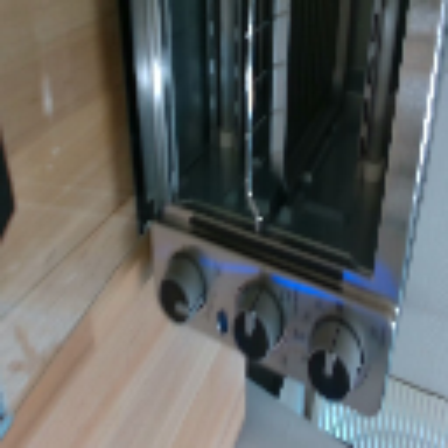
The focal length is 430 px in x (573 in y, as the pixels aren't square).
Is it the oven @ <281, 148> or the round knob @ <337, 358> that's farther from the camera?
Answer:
the oven
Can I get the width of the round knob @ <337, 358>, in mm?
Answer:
34 mm
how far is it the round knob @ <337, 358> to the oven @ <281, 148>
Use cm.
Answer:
12.9 cm
